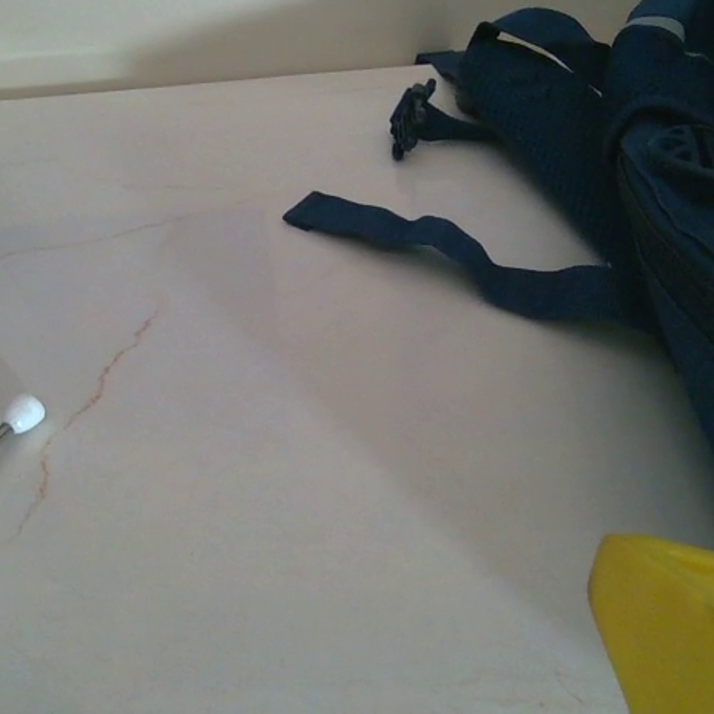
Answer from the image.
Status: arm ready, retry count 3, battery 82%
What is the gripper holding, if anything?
It doesn't appear to be holding anything.
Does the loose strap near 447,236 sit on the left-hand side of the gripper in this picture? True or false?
False.
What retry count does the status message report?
The status message reports a retry count of 3.
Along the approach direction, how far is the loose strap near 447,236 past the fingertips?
17.1 cm.
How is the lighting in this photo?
Rather dim, with soft shadows
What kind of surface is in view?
A pale, smooth surface with reddish veins
